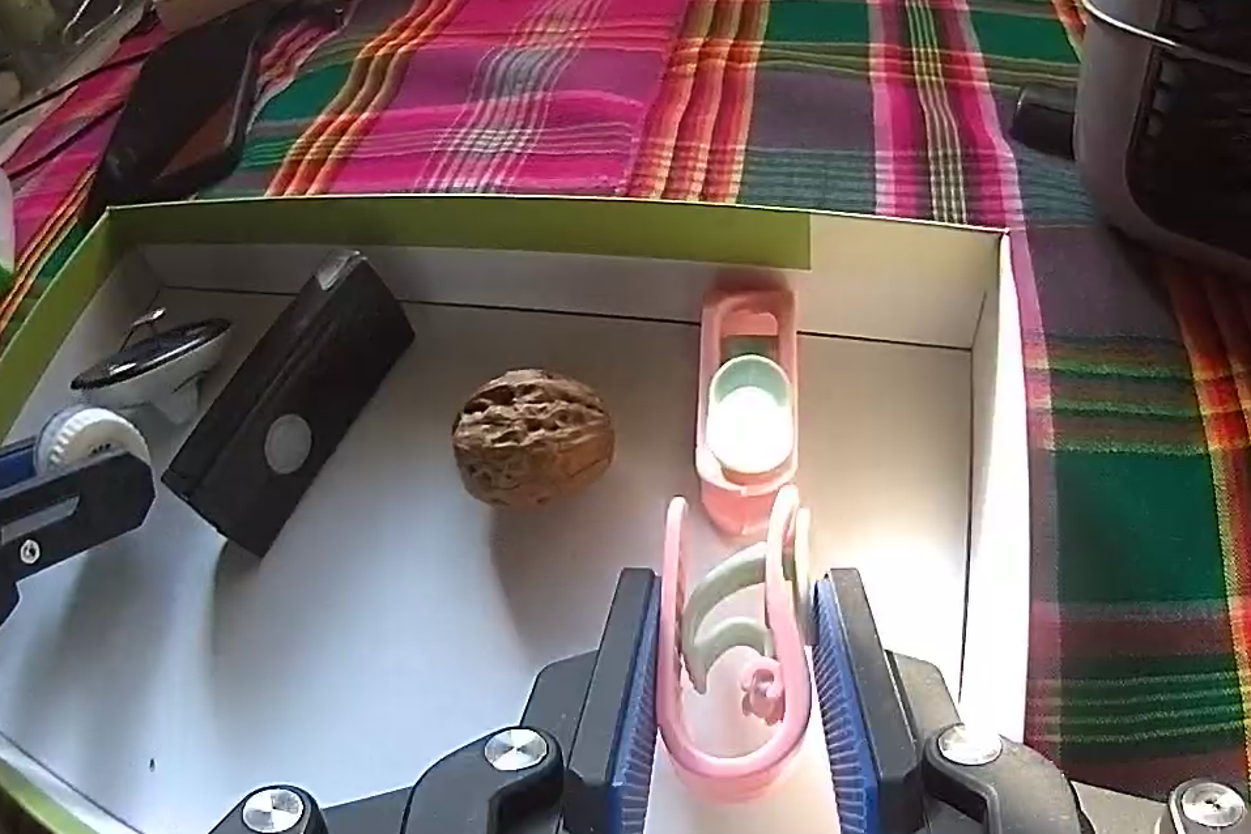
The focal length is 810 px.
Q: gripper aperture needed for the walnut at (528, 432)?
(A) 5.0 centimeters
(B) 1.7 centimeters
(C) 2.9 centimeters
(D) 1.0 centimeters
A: C
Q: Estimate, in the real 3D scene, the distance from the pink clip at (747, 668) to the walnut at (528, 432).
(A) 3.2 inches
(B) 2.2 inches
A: B
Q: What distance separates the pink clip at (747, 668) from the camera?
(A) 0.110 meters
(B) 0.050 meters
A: A
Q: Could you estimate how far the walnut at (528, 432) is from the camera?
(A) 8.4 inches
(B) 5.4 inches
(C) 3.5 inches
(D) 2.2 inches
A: B
